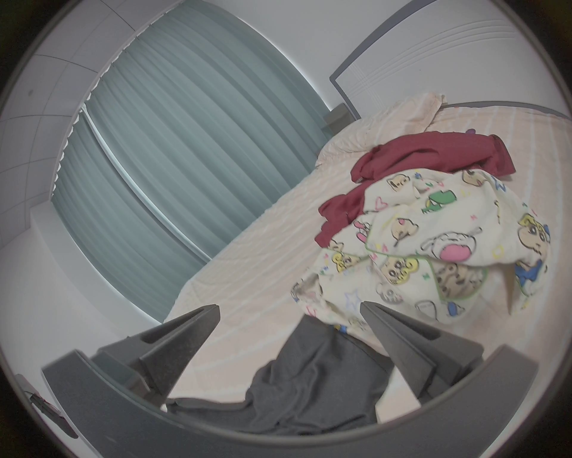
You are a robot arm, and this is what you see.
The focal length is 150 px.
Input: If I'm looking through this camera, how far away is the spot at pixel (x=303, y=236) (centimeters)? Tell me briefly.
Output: About 46.1cm from the camera.
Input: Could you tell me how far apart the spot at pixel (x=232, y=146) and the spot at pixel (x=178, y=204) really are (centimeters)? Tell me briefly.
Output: Straight line: 71.0cm.
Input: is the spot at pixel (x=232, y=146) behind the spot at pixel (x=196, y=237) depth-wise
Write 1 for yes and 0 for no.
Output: 0
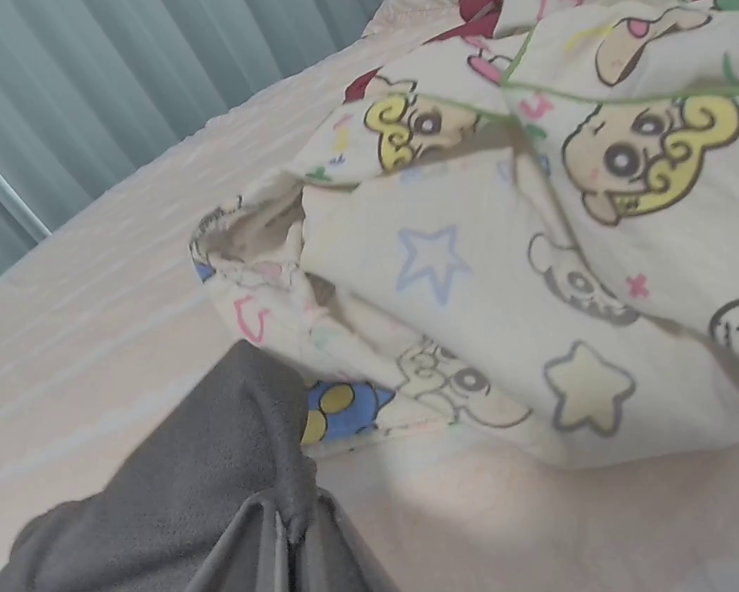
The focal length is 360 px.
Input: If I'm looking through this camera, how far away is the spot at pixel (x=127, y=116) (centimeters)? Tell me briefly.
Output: About 96.4cm from the camera.
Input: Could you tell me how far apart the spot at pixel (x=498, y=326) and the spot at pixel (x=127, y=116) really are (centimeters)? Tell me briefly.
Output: Straight line: 134.6cm.
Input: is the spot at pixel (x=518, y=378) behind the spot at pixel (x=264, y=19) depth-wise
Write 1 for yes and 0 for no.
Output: 0
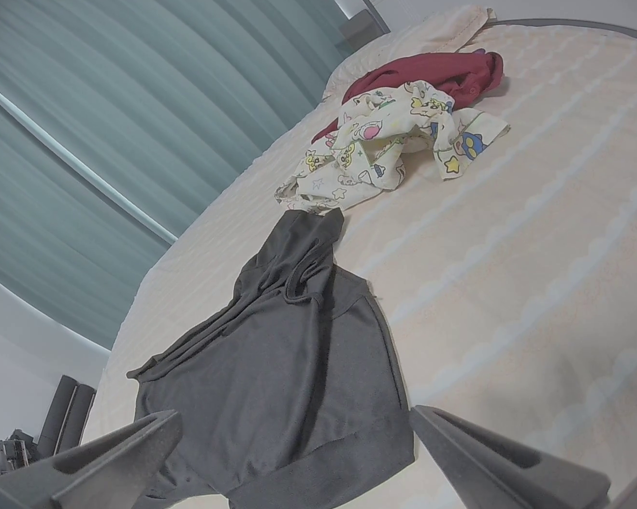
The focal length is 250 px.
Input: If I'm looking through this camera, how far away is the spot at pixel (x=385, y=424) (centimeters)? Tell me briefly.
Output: About 16.3cm from the camera.
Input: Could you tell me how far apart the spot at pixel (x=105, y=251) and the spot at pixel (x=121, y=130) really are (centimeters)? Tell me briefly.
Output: Straight line: 90.5cm.
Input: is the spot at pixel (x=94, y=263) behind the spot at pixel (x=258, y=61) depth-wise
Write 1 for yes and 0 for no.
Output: 1
